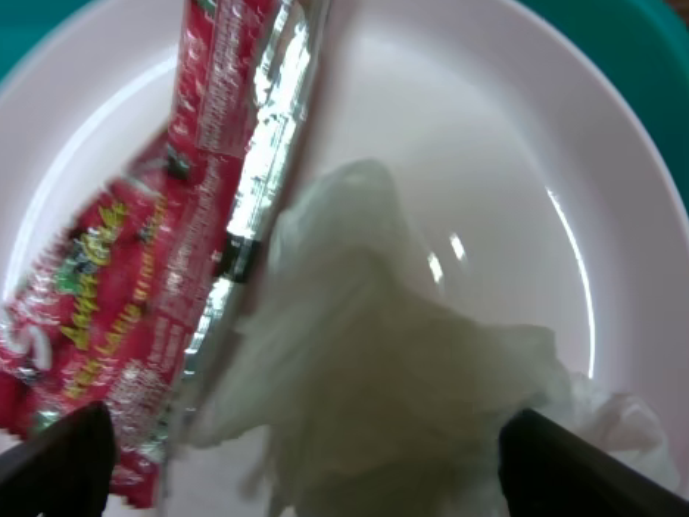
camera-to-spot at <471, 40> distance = 111mm.
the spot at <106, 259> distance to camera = 114mm.
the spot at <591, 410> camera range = 111mm.
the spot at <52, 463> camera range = 69mm.
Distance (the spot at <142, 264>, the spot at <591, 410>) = 109mm.
